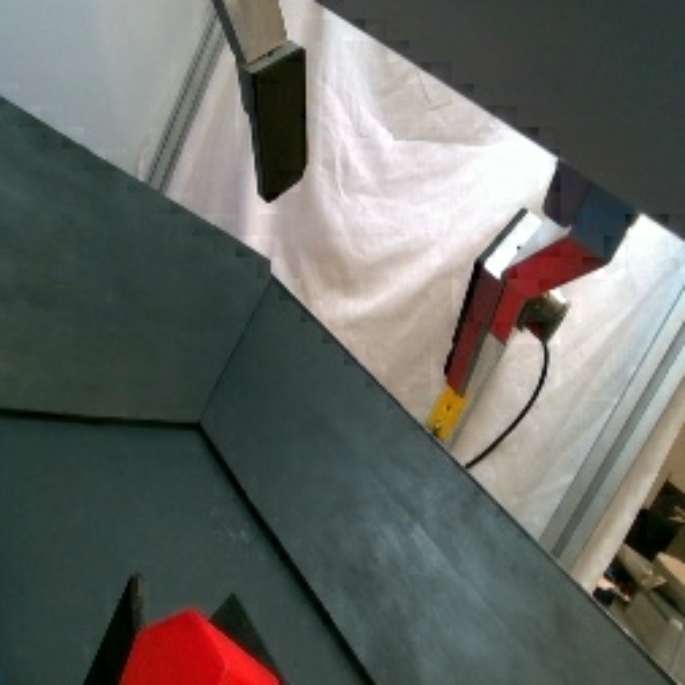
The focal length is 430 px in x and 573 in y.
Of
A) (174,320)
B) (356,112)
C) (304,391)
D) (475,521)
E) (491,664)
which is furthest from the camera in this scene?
(356,112)

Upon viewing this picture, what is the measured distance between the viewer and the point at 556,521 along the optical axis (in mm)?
505

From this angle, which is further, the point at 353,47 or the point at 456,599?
the point at 353,47

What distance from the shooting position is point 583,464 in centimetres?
50.9

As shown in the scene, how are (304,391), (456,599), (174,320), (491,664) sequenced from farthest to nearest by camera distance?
1. (304,391)
2. (174,320)
3. (456,599)
4. (491,664)

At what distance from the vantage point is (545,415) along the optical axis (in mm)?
551

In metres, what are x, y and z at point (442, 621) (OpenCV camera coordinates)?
(0.096, 0.200, 0.402)

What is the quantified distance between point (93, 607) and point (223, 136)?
0.772m

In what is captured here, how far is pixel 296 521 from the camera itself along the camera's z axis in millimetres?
450

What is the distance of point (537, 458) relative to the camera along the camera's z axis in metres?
0.548

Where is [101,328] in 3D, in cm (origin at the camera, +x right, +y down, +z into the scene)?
(-24.1, -1.0, 41.8)

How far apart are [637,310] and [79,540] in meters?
0.605

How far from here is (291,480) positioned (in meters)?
0.476

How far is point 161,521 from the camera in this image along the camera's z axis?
0.370m

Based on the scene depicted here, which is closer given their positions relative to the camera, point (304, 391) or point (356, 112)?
point (304, 391)

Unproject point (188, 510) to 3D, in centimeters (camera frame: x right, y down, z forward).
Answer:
(-14.8, 12.1, 40.2)

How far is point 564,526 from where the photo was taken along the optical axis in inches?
19.31

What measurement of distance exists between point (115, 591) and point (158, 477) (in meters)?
0.123

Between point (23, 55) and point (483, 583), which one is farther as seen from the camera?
point (23, 55)

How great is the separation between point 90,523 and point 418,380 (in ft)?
1.447

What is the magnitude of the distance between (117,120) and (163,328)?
63.0 cm

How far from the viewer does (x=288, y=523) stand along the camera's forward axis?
0.447 meters

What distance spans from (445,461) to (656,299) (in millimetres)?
292
